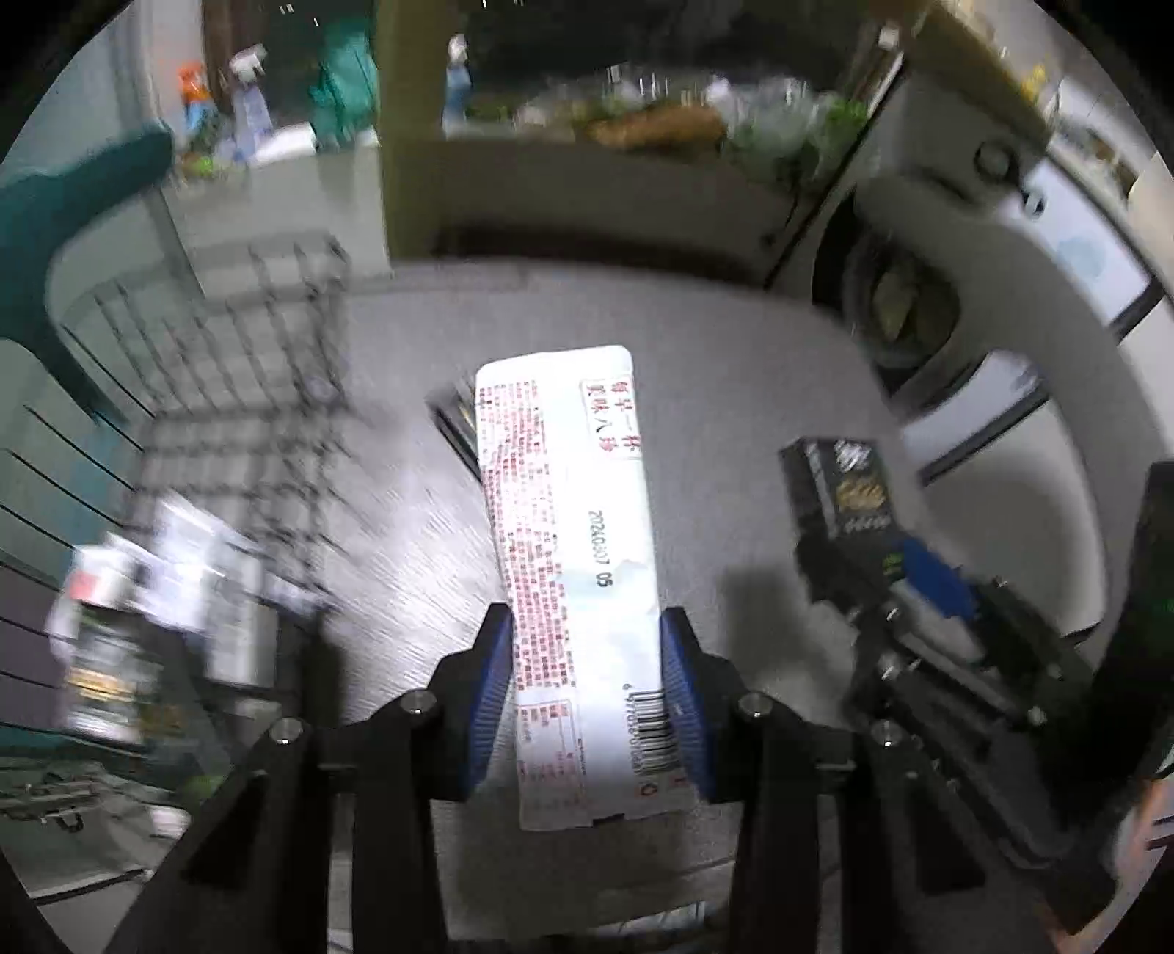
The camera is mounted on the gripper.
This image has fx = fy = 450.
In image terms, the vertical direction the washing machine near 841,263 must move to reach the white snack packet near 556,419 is down.
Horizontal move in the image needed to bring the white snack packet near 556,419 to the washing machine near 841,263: right.
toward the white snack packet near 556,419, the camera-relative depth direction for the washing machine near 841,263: closer
